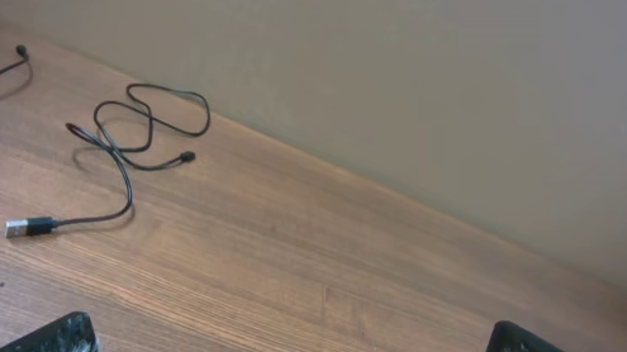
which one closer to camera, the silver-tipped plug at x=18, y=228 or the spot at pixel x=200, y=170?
the silver-tipped plug at x=18, y=228
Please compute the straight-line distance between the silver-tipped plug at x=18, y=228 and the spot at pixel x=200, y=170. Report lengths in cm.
20.7 centimetres
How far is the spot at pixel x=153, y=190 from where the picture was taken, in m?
0.402 metres
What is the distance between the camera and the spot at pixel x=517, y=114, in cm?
61.5 centimetres
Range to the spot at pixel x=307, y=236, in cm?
45.1 centimetres
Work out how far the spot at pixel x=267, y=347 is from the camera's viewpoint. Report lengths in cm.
30.2 centimetres
